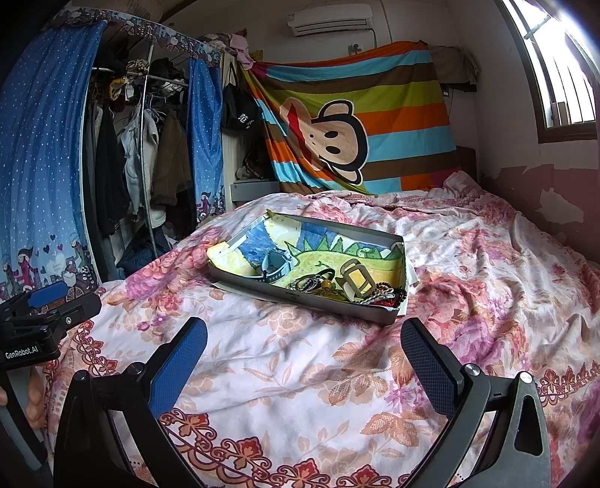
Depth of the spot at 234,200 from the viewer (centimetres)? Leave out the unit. 162.8
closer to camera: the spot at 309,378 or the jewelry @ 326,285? spot at 309,378
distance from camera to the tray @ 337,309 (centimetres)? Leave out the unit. 34.4
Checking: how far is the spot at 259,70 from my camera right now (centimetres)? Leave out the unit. 138.4
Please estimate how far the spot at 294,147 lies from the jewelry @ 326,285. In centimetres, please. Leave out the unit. 138.8
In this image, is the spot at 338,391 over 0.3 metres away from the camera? no
